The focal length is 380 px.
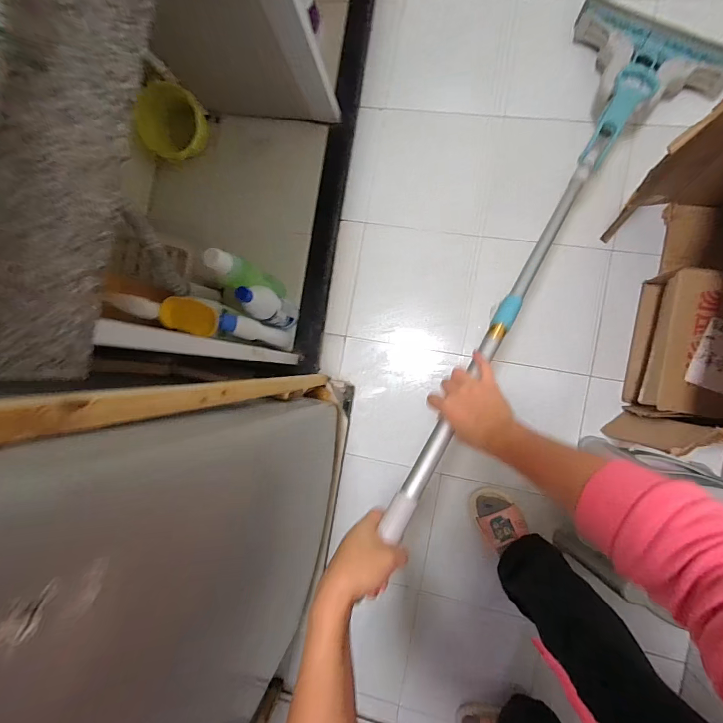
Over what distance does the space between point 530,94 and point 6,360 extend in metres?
1.125

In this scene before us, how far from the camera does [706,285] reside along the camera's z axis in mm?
681

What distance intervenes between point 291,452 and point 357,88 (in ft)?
3.044

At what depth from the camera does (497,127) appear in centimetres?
92.3

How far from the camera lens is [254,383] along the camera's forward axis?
56.3 centimetres

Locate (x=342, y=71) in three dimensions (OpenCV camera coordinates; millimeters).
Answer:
(-46, -736, 980)

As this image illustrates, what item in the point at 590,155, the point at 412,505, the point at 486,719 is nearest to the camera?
the point at 412,505

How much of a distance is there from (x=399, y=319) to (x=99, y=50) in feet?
2.440

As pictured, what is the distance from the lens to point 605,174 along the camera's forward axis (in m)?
0.879

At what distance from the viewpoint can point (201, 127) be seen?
3.042 feet

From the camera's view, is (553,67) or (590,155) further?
(553,67)

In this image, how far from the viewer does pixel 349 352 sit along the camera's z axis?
0.975 metres

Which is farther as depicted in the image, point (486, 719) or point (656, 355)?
point (486, 719)

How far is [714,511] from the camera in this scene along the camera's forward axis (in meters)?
0.240

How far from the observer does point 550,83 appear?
90.8 cm

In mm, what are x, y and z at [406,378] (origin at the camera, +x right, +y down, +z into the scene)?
(115, 45, 957)

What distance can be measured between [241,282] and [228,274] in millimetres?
30

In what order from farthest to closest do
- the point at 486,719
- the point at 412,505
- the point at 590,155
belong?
the point at 486,719 → the point at 590,155 → the point at 412,505

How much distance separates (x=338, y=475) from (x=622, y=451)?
0.623 meters

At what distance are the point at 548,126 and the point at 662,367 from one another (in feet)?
2.001

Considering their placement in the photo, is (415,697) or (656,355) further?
(415,697)

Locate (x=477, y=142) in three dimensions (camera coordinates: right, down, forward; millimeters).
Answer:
(286, -536, 929)

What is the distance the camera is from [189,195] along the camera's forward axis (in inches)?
39.19
